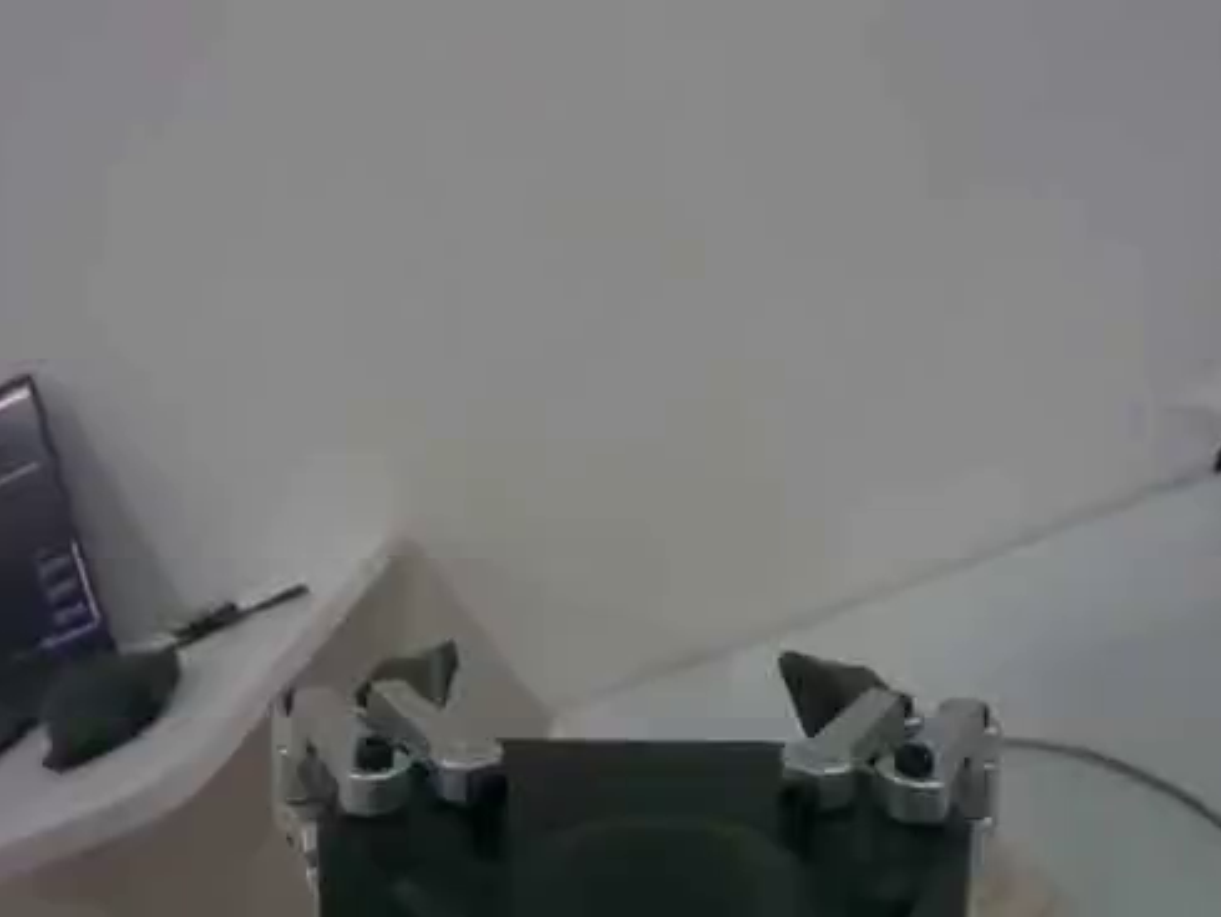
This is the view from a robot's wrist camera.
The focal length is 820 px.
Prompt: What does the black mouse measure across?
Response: 7.8 cm

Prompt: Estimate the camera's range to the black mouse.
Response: 44.0 cm

